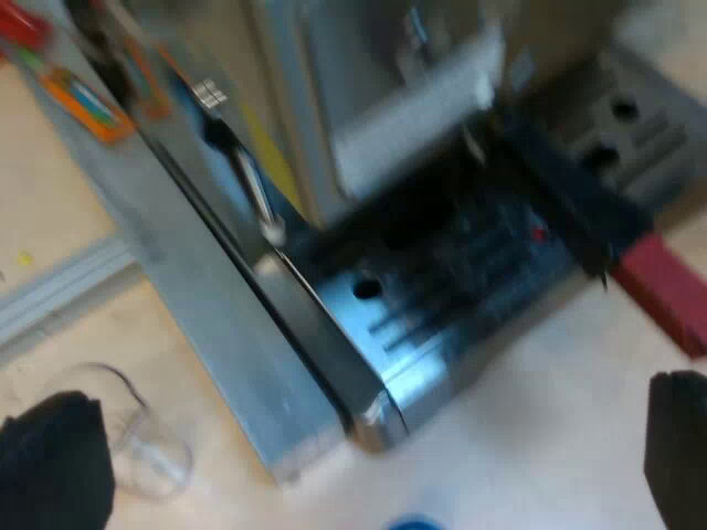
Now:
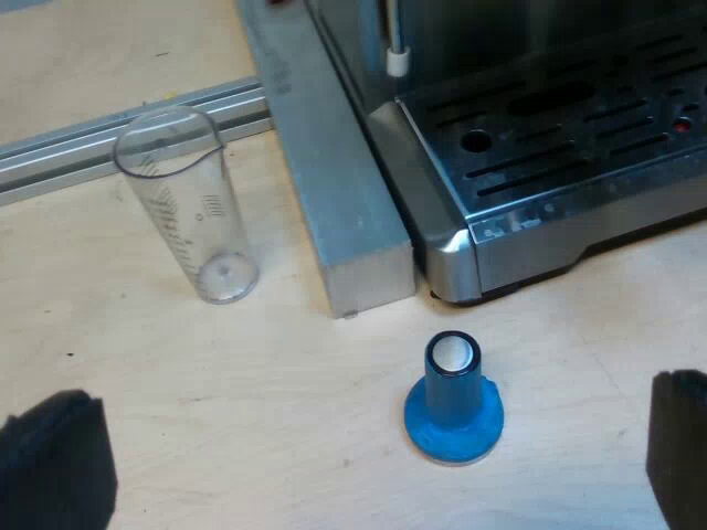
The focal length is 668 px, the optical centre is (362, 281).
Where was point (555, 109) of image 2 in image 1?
[427, 238]
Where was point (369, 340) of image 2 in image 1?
[317, 500]
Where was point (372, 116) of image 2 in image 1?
[258, 270]
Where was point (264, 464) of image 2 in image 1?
out of view
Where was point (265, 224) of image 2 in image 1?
[177, 395]
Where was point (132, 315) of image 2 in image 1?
out of view
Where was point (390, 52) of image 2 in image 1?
[263, 224]
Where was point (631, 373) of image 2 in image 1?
[547, 470]
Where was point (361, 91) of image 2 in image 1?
[242, 253]
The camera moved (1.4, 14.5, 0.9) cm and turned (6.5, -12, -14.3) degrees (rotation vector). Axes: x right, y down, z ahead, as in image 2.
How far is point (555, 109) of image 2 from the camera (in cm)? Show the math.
Match in image 1: (427, 238)
Lens distortion: small
Without the rotation = (427, 238) rotated by (-6.5, 12, 14.3) degrees = (572, 349)
Disparity in y = 349 - 109 = 240 px
Pixels from centre = 349 - 281 = 68 px
Depth = (focal length · move down - pixels from centre · move ahead) / disparity = (668 · 14.5 - 68 · 0.9) / 240 = (9686 - 61.2) / 240 = 9624.8 / 240 = 40.1 cm
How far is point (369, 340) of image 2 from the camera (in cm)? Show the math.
Match in image 1: (317, 500)
Lens distortion: small
Without the rotation = (317, 500) rotated by (-6.5, 12, 14.3) degrees = (392, 586)
Disparity in y = 586 - 340 = 246 px
Pixels from centre = 586 - 281 = 305 px
Depth = (focal length · move down - pixels from centre · move ahead) / disparity = (668 · 14.5 - 305 · 0.9) / 246 = (9686 - 274.5) / 246 = 9411.5 / 246 = 38.3 cm
